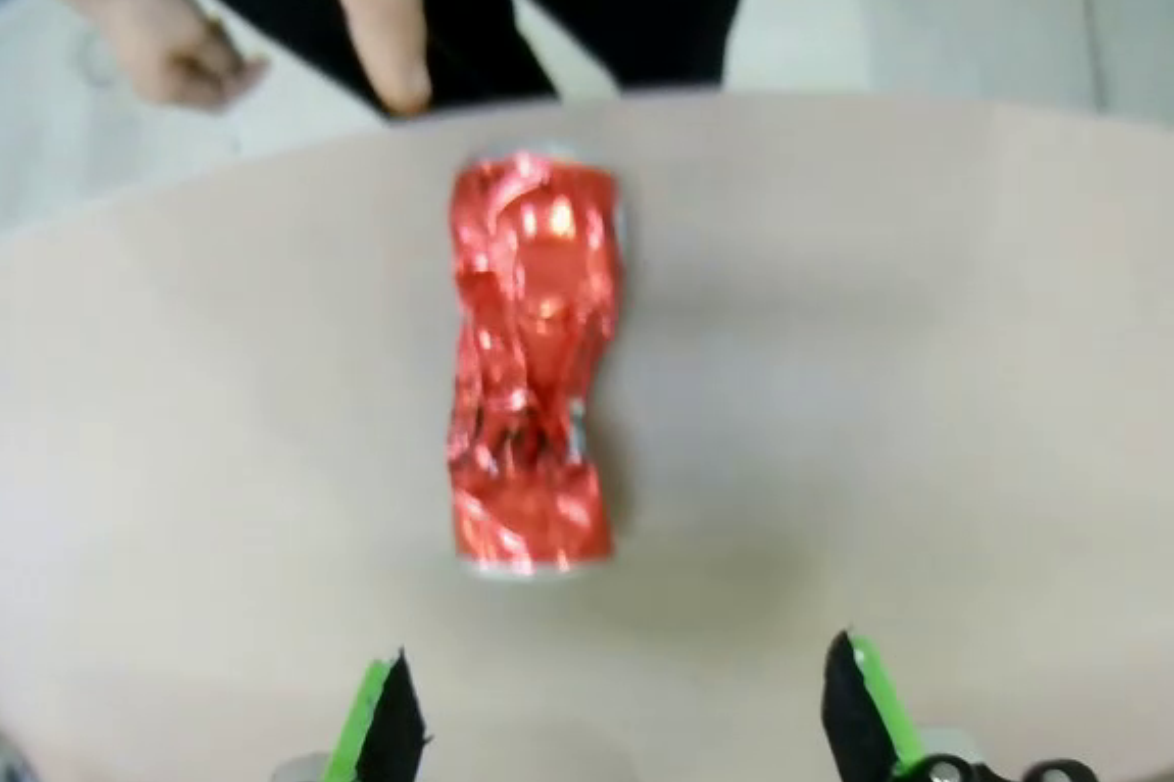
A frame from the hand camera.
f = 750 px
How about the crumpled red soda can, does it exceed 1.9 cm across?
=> Yes.
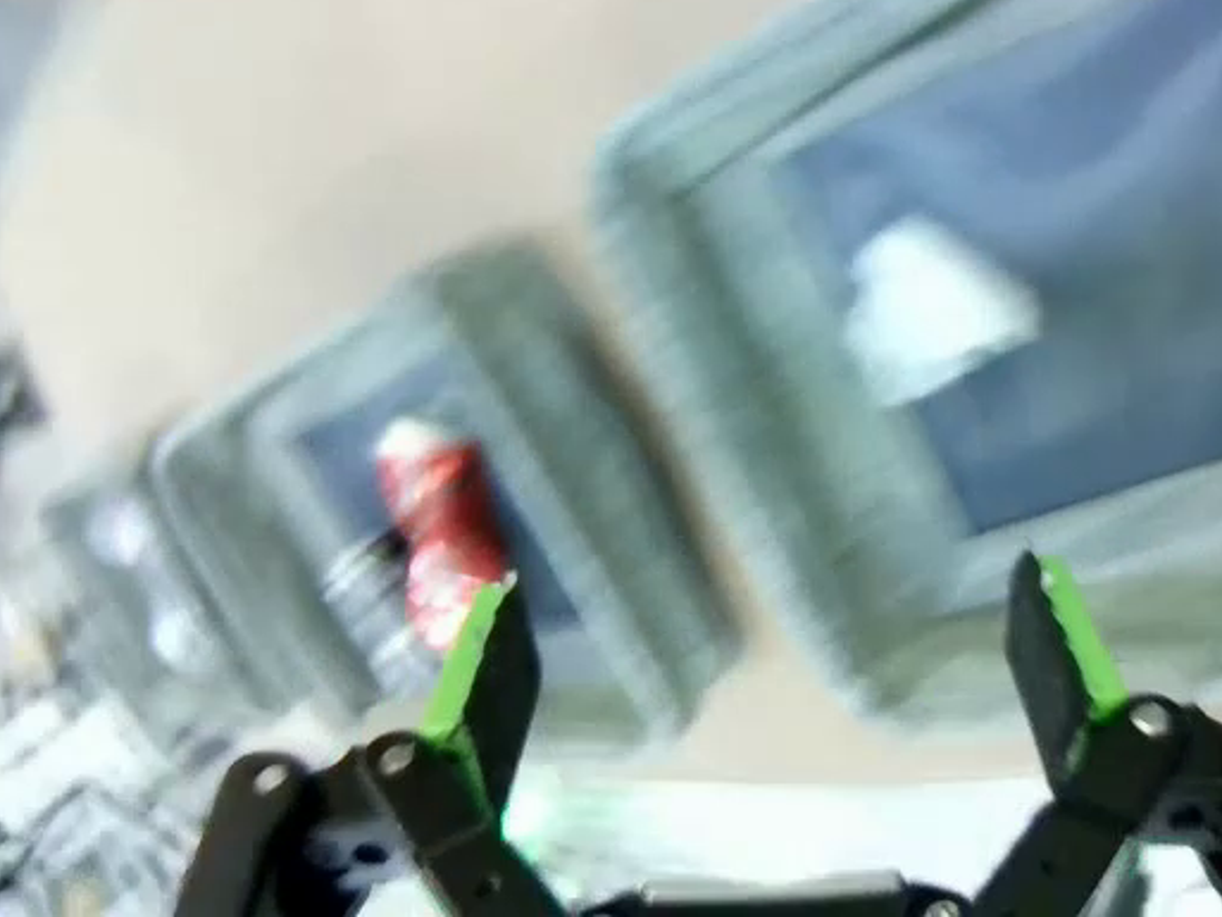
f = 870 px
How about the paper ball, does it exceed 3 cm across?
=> Yes.
